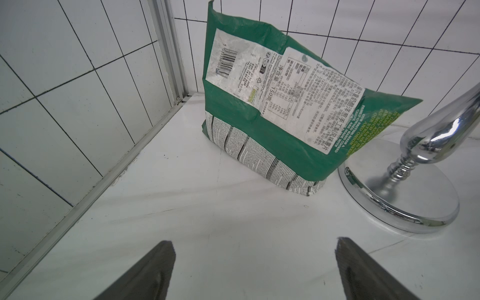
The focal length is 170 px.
Centering the claw on the dark green bag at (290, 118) means moving it 5cm to the right and 3cm up.
To be level with the dark green bag, the gripper must still advance 13cm.
